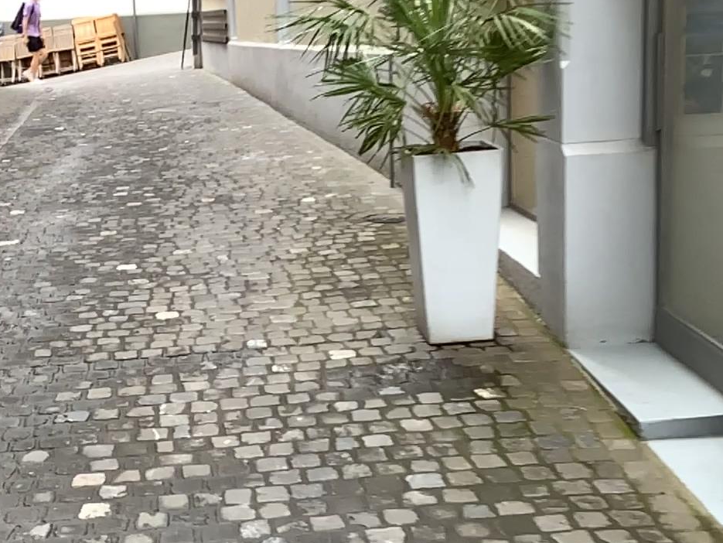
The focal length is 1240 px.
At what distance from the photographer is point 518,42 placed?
14.0ft

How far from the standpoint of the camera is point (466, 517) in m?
3.20

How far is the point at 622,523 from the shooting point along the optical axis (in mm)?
3158

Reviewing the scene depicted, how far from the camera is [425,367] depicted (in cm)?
437

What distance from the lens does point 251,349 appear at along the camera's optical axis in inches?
181

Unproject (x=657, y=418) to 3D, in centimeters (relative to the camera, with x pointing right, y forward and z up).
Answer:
(86, 373, -43)

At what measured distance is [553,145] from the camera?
4476mm

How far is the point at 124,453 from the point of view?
12.0 feet

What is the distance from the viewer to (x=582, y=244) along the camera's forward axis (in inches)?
172

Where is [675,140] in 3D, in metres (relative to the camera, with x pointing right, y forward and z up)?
(1.08, 4.47, 0.46)

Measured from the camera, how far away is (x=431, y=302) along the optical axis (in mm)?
4541
